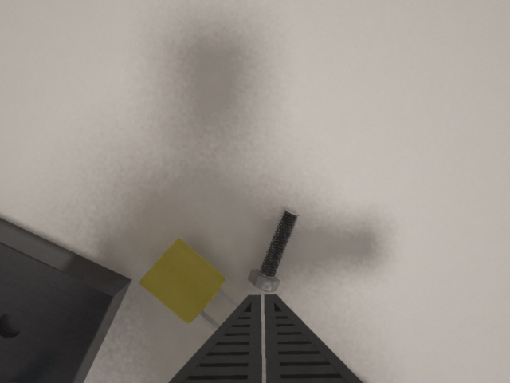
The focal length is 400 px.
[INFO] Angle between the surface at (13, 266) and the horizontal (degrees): 0°
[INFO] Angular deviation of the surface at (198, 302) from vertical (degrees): 87°
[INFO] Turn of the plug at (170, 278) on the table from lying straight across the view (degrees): 41°
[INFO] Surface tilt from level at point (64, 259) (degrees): 90°
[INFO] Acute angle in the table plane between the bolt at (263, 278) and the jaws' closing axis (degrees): 67°
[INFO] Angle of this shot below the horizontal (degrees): 87°
